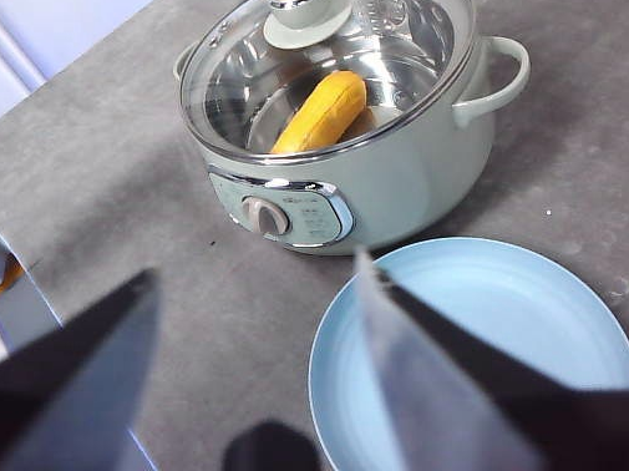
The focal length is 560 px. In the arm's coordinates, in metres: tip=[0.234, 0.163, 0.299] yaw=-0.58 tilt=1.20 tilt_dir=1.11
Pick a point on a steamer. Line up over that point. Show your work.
Steamer: pixel (401, 173)
Where the gripper would land: below the picture
Offset right in the picture ≈ 0.047 m
Offset up in the picture ≈ 0.200 m
Picture right, in the arm's axes = (cos(yaw), sin(yaw)) = (cos(-0.58), sin(-0.58)) = (0.836, -0.548)
Picture up, in the arm's axes = (-sin(yaw), cos(yaw)) = (0.548, 0.836)
Move = offset right × picture right + offset up × picture up = 0.047 × (0.836, -0.548) + 0.200 × (0.548, 0.836) = (0.149, 0.141) m
New position = tip + move = (0.234, 0.163) + (0.149, 0.141) = (0.383, 0.304) m
Length of the move = √(0.149² + 0.141²) = 0.205 m
Lined up before moving (within 0.02 m)? 0.205 ≥ 0.02, so no
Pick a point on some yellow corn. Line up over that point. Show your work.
Yellow corn: pixel (318, 112)
Where the gripper would land: below the picture
Offset right in the picture ≈ -0.006 m
Offset up in the picture ≈ 0.298 m
Picture right, in the arm's axes = (cos(yaw), sin(yaw)) = (cos(-0.58), sin(-0.58)) = (0.836, -0.548)
Picture up, in the arm's axes = (-sin(yaw), cos(yaw)) = (0.548, 0.836)
Move = offset right × picture right + offset up × picture up = -0.006 × (0.836, -0.548) + 0.298 × (0.548, 0.836) = (0.158, 0.252) m
New position = tip + move = (0.234, 0.163) + (0.158, 0.252) = (0.392, 0.415) m
Length of the move = √(0.158² + 0.252²) = 0.297 m
Lined up before moving (within 0.02 m)? 0.297 ≥ 0.02, so no
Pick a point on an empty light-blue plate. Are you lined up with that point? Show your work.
Empty light-blue plate: pixel (515, 309)
Where the gripper would land: below the picture
Offset right in the picture ≈ 0.102 m
Offset up in the picture ≈ 0.136 m
Picture right, in the arm's axes = (cos(yaw), sin(yaw)) = (cos(-0.58), sin(-0.58)) = (0.836, -0.548)
Picture up, in the arm's axes = (-sin(yaw), cos(yaw)) = (0.548, 0.836)
Move = offset right × picture right + offset up × picture up = 0.102 × (0.836, -0.548) + 0.136 × (0.548, 0.836) = (0.160, 0.058) m
New position = tip + move = (0.234, 0.163) + (0.160, 0.058) = (0.394, 0.221) m
Length of the move = √(0.160² + 0.058²) = 0.170 m
Lined up (within 0.02 m)? 0.170 ≥ 0.02, so no
